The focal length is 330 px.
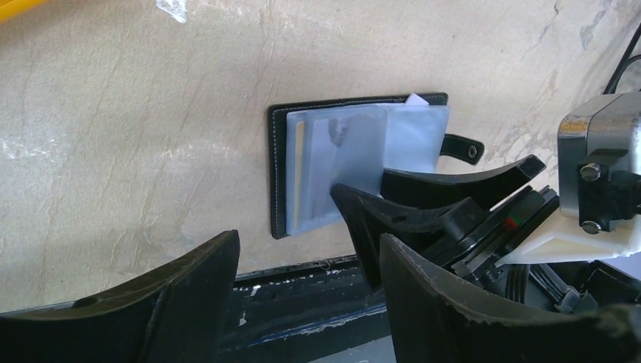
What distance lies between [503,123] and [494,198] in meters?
0.199

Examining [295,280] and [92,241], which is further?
[295,280]

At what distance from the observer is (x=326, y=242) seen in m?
0.287

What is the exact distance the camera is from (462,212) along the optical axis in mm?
145

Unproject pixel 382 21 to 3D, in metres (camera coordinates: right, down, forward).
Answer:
(0.040, -0.114, 0.226)

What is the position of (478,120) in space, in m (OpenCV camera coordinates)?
(0.152, -0.063, 0.321)

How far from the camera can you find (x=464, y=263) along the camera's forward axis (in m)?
0.138

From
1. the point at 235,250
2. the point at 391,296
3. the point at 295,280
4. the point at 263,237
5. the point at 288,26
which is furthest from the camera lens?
the point at 295,280

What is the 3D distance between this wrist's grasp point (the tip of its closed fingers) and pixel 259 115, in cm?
9.9

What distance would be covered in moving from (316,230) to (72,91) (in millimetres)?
185

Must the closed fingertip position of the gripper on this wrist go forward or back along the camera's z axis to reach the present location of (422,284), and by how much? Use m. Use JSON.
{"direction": "back", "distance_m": 0.062}

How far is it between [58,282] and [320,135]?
0.183 metres

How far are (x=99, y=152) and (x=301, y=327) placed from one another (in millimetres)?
227

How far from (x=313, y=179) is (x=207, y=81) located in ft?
0.314

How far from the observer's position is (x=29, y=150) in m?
0.159

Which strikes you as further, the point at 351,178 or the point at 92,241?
the point at 351,178

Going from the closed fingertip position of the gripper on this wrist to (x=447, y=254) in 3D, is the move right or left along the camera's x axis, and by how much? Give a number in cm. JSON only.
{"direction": "right", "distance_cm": 6.3}

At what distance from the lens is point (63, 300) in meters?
0.197

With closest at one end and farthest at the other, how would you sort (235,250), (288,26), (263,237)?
(235,250)
(288,26)
(263,237)

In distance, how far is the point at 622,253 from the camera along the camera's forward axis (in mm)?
108

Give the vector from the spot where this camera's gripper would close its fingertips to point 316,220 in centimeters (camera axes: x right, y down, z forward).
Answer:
(0.1, 0.4, 10.7)

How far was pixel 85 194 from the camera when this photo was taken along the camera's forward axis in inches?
7.03

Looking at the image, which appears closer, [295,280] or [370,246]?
[370,246]

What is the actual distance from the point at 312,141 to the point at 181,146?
0.273 feet

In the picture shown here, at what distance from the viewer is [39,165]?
0.164 m

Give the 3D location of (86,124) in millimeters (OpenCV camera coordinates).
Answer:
(-124, -31, 166)

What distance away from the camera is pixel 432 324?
77 millimetres
